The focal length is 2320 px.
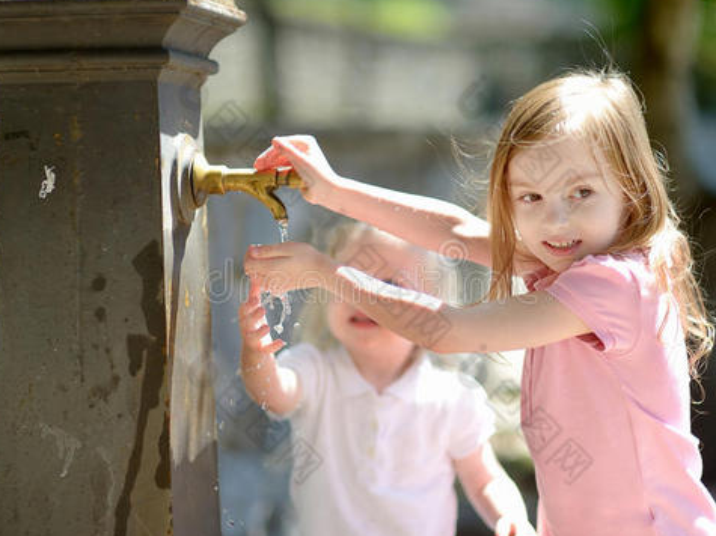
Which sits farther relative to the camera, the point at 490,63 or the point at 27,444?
the point at 490,63

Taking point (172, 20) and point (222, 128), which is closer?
point (172, 20)

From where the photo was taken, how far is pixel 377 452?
192 inches

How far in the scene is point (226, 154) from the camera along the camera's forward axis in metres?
10.00

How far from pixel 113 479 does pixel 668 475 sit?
2.93ft

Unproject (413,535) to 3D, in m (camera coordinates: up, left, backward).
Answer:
(-0.55, -0.11, -4.76)

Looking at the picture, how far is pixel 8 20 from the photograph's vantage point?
346 cm

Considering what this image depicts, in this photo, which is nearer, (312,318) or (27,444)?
(27,444)

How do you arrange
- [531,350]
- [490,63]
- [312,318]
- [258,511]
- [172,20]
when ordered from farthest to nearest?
[490,63] > [258,511] > [312,318] > [531,350] > [172,20]

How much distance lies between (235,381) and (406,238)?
238 cm

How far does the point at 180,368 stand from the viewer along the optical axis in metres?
3.67

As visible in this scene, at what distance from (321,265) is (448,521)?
1.35 metres

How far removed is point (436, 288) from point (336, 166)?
6720mm

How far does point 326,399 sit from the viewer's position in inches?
194

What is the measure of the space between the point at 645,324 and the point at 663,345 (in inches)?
2.6

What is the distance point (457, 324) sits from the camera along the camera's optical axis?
3.74 metres

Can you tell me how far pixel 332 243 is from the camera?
17.3ft

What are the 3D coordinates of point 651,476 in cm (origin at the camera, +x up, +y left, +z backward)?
(-34, -47, -373)

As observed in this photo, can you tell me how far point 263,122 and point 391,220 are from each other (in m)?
7.59

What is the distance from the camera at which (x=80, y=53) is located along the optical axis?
3.51 m

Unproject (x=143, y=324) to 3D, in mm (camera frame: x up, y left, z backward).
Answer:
(-87, 330, -3572)

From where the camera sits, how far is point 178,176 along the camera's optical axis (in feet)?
12.1

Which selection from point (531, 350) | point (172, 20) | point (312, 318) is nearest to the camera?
point (172, 20)
